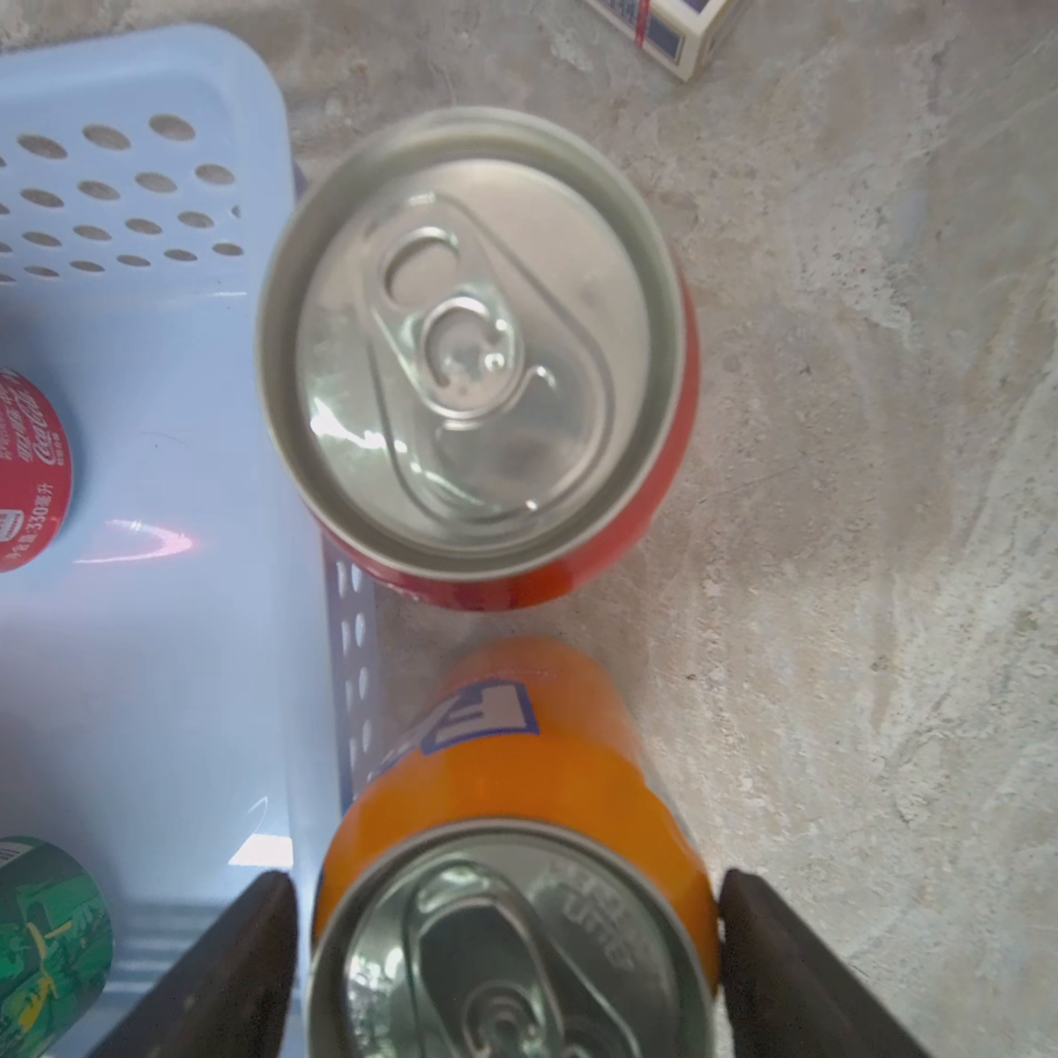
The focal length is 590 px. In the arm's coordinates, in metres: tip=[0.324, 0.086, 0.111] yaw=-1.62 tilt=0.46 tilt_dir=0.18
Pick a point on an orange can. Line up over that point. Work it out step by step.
Orange can: pixel (509, 779)
Spot straight below the gripper: (508, 899)
Error right in the image ≈ 0.002 m
Error up in the image ≈ 0.023 m
Image right, in the arm's axes = (cos(yaw), sin(yaw)) = (cos(-1.62), sin(-1.62)) = (-0.049, -0.999)
Image up, in the arm's axes = (-sin(yaw), cos(yaw)) = (0.999, -0.049)
Move = error right * image right + error up * image up = 0.002 * (-0.049, -0.999) + 0.023 * (0.999, -0.049) = (0.023, -0.003) m
New position = tip + move = (0.324, 0.086) + (0.023, -0.003) = (0.347, 0.083) m
Distance to move = sqrt(0.023^2 + (-0.003)^2) = 0.023 m
Lined up before moving (within 0.02 m)? 0.023 >= 0.02, so no
